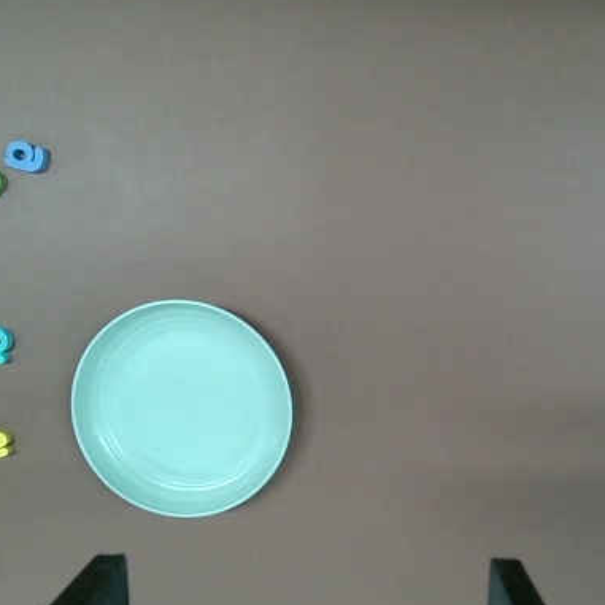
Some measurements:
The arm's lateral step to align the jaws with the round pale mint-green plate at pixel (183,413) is 0.144 m to the left.
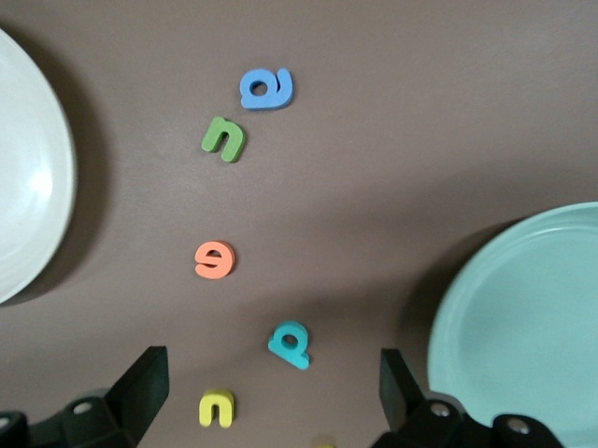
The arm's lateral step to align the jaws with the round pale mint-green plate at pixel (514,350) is 0.157 m to the right.
